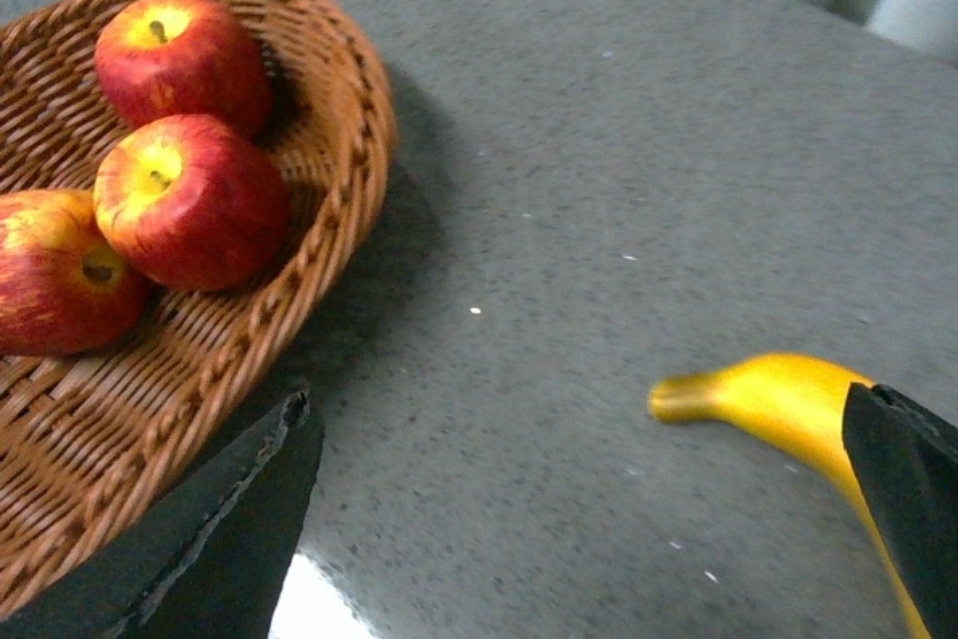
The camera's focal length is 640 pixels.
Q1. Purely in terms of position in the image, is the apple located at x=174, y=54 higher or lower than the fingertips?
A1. In the image, the apple located at x=174, y=54 appears higher than the fingertips.

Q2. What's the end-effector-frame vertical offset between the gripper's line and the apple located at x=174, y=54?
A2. About 0.7 cm up.

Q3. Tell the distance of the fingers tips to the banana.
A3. Distance is 15.4 cm.

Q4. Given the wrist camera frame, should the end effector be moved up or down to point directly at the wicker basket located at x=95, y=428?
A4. The gripper should go down.

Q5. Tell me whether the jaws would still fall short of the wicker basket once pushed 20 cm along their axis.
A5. No

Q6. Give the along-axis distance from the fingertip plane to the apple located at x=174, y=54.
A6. Looks like 21.3 cm.

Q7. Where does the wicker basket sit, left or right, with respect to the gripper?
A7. From what I can see, left.

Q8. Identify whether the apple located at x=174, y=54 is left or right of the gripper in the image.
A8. Left.

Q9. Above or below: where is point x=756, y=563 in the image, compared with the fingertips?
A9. In the image, point x=756, y=563 is below the fingertips.

